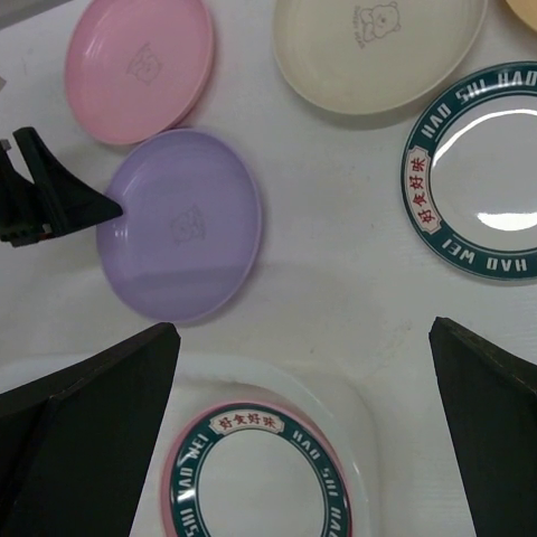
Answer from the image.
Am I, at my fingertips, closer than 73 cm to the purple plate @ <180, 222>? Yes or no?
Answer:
yes
